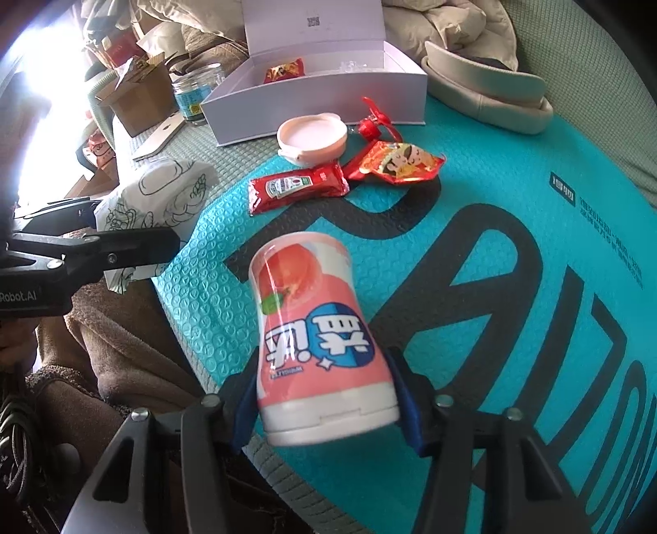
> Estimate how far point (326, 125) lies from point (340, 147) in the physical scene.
Roughly 3.3 centimeters.
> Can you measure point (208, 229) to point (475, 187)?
Roughly 21.3 centimeters.
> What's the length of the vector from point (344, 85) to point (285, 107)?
Roughly 6.0 centimeters.
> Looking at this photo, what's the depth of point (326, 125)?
Roughly 18.8 centimeters.
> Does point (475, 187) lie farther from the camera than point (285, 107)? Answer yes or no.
No.
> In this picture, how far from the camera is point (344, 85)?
Roughly 17.7 centimeters.
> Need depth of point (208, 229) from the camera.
Roughly 17.5 centimeters.
